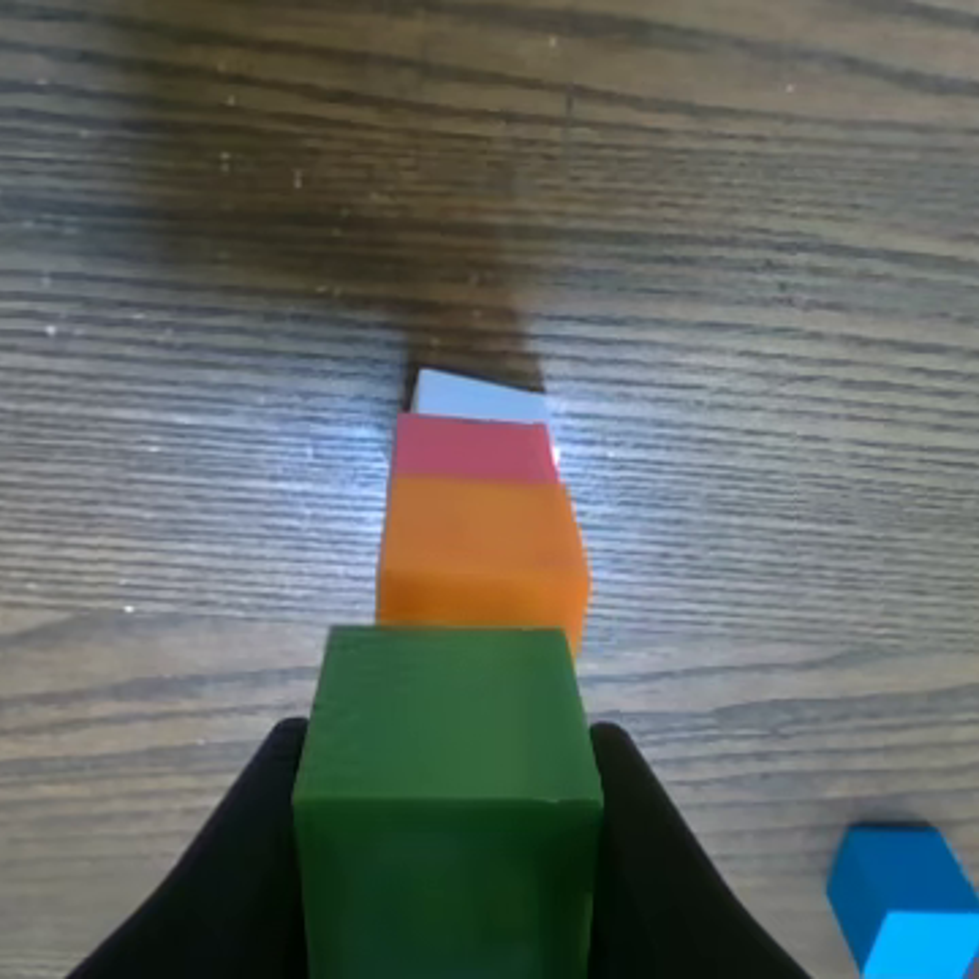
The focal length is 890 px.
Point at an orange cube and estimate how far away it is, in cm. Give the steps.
Location: (482, 556)
Endpoints: (385, 543), (589, 572)
Span in pixels = √((589 - 385)² + (572 - 543)²) = 206 px
True span ≈ 2.6 cm
Distance from the camera = focal length · true span / span in pixels = 890 · 2.6 / 206 = 11.2 cm
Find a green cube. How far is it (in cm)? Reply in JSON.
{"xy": [447, 789], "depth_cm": 7.8}
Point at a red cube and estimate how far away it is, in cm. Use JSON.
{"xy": [479, 452], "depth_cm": 13.7}
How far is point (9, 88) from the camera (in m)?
0.151
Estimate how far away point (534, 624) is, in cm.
10.9
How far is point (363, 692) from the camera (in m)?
0.089
